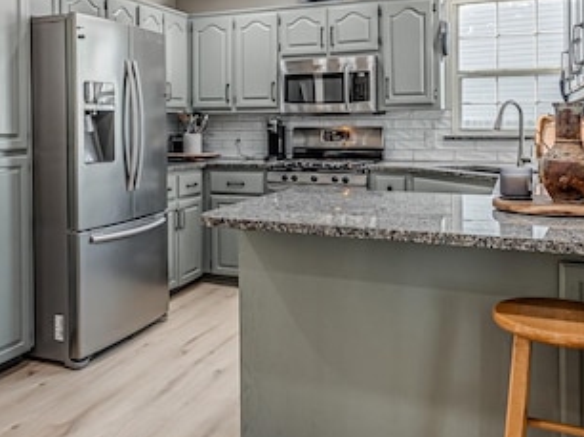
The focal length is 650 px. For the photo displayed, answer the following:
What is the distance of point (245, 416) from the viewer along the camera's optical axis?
2.44 meters

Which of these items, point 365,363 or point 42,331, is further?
point 42,331

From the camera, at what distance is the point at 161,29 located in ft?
16.2

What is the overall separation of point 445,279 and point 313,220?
1.47ft

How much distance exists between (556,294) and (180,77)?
3.96m

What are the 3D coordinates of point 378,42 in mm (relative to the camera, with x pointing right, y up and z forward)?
(651, 1345, 4934)

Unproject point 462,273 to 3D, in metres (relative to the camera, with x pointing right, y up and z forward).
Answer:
(0.52, -0.16, 2.10)

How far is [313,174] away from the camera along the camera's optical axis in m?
4.90

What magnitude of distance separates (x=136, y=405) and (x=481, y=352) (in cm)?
161

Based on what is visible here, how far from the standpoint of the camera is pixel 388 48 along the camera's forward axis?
16.1 feet

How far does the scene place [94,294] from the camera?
3444mm

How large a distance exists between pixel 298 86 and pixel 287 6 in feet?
2.17

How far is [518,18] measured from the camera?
4901 millimetres

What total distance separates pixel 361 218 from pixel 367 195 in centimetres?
63

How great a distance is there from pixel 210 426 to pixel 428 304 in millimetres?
1170

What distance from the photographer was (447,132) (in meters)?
5.16

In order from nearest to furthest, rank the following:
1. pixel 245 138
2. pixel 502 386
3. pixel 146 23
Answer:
pixel 502 386, pixel 146 23, pixel 245 138

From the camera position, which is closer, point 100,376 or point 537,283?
point 537,283

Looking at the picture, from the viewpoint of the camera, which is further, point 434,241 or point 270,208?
point 270,208

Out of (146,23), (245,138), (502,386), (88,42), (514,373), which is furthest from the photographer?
(245,138)

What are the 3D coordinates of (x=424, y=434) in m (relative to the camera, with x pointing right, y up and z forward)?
(0.41, -0.67, 2.20)

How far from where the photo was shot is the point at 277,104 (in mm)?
5247

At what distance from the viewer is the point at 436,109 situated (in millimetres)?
4974
